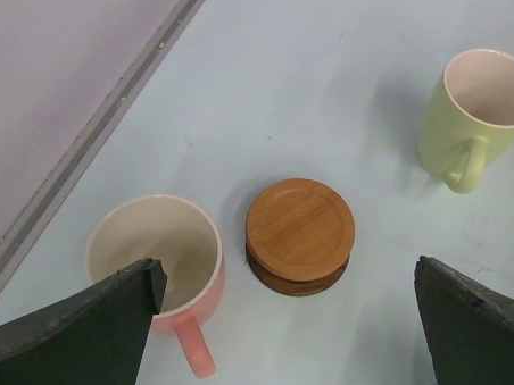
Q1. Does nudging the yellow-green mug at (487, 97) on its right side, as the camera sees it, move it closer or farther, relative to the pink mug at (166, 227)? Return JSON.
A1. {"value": "closer"}

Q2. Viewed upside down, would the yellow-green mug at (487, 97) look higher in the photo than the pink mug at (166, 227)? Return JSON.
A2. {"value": "no"}

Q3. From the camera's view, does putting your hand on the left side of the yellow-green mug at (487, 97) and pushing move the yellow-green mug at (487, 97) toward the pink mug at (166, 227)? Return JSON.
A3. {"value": "no"}

